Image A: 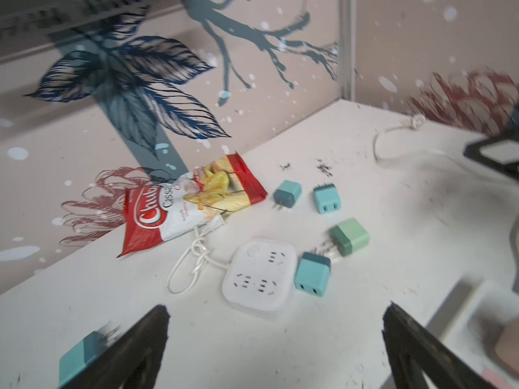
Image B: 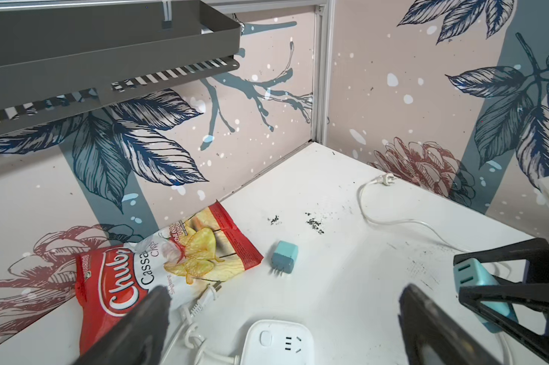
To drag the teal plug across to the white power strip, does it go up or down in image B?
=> down
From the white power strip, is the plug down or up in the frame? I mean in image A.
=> up
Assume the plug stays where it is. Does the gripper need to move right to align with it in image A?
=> yes
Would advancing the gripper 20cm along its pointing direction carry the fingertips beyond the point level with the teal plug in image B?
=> no
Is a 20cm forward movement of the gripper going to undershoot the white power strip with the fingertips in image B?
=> no
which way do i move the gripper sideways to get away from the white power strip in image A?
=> right
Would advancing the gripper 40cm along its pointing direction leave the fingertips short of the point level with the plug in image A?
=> no
